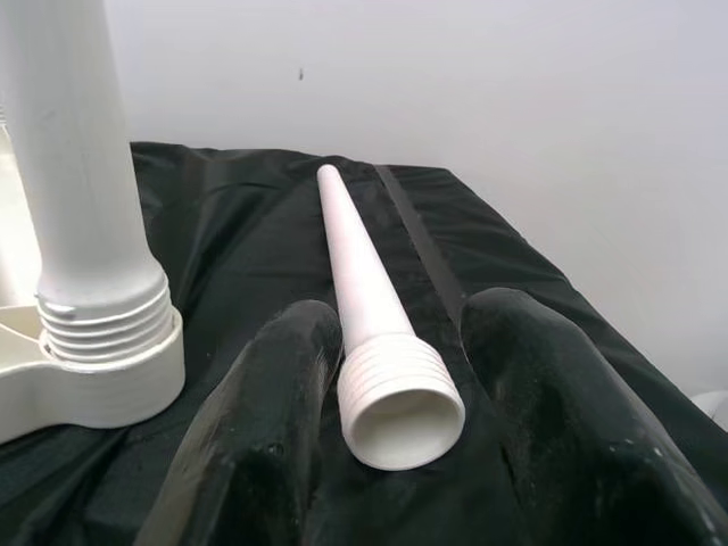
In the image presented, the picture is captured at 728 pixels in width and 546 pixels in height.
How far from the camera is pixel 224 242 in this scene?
0.337m

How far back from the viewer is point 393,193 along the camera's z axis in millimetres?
476

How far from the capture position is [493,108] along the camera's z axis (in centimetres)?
52.9

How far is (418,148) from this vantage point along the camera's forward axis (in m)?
0.546

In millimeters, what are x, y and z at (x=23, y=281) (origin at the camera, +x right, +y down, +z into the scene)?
(-177, 8, 240)

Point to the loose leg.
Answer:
(366, 298)

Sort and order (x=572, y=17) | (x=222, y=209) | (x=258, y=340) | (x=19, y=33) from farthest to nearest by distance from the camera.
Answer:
1. (x=572, y=17)
2. (x=222, y=209)
3. (x=19, y=33)
4. (x=258, y=340)

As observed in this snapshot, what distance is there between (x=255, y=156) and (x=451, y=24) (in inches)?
9.92

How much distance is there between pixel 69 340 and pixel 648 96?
61.0cm

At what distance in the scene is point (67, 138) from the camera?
15.2 centimetres

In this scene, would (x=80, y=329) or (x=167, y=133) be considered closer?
(x=80, y=329)

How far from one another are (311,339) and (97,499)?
139 mm

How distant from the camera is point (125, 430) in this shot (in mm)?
187

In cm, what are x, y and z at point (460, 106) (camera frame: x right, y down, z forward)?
(11.1, -18.3, 52.7)

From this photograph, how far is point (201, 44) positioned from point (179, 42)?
2.3cm

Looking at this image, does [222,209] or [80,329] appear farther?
[222,209]

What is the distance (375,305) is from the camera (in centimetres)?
21.0

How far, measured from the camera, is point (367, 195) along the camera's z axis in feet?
1.535
